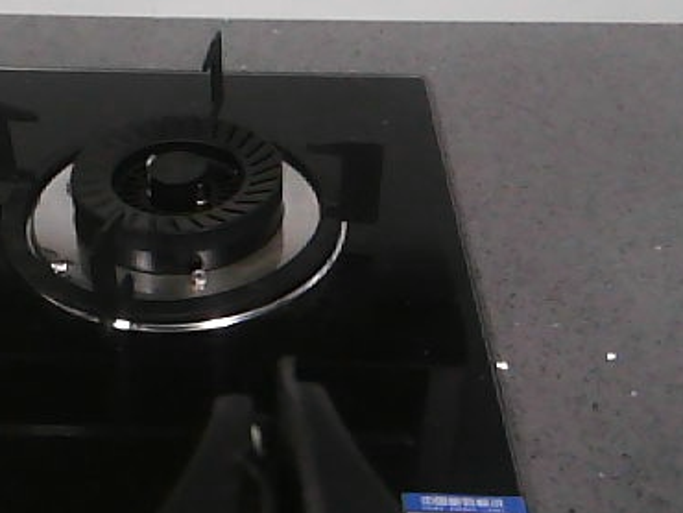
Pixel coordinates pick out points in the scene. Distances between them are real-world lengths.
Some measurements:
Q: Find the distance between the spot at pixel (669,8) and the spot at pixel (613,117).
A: 0.177 meters.
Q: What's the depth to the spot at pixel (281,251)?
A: 0.450 meters.
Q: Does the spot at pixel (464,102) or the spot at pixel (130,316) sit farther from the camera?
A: The spot at pixel (464,102).
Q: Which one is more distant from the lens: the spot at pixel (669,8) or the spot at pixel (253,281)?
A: The spot at pixel (669,8).
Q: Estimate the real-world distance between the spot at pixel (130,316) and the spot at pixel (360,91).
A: 0.266 meters.
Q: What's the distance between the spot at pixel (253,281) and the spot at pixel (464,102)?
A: 0.244 meters.
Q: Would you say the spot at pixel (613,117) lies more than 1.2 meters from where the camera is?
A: Nope.
